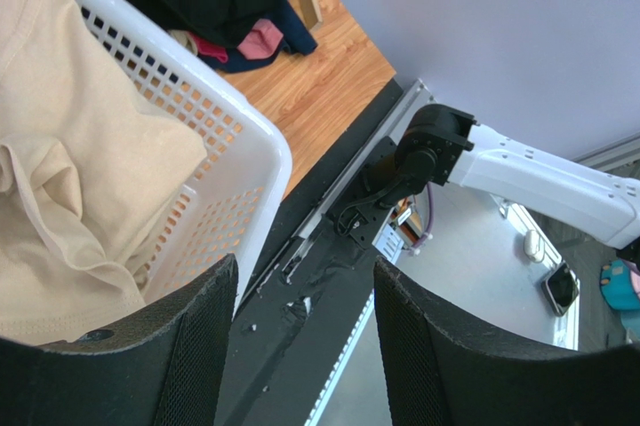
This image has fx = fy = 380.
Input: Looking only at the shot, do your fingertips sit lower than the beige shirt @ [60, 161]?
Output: yes
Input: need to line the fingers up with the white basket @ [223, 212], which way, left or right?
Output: left
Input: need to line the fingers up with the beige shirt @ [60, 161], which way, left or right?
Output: left
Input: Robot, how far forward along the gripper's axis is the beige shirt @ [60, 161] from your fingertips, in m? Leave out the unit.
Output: 0.090
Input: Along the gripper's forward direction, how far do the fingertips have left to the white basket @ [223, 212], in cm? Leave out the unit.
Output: 13.3
